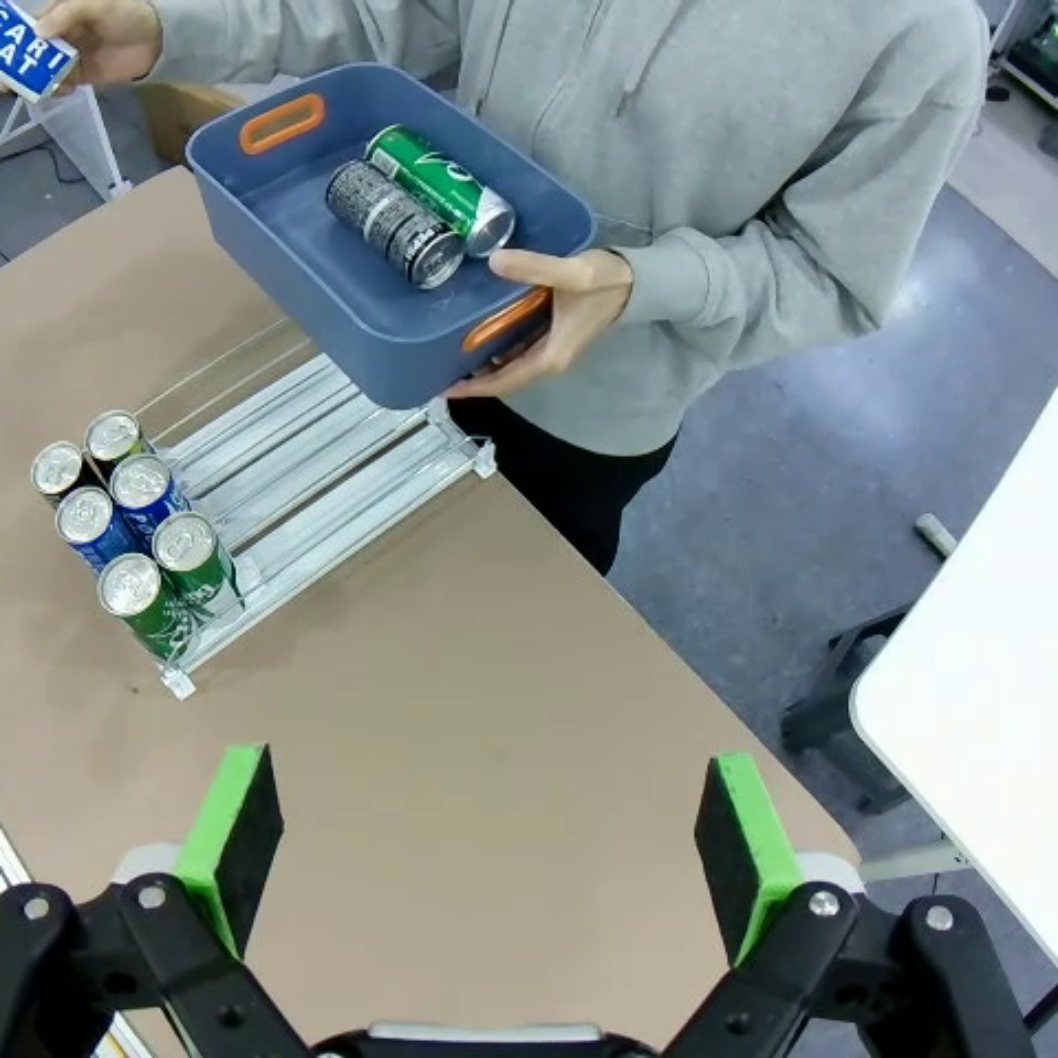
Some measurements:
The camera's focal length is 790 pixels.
Q1. I'm curious how wide the green-and-white can at (190, 549) is.
A1. About 4.7 cm.

Q2. How far is the dark can at (366, 199) located from the blue tub at (263, 159)?
A2. About 11.8 cm.

Q3. What distance is there between the green-and-white can at (190, 549) and the green can at (135, 594)?
A3. About 5.5 cm.

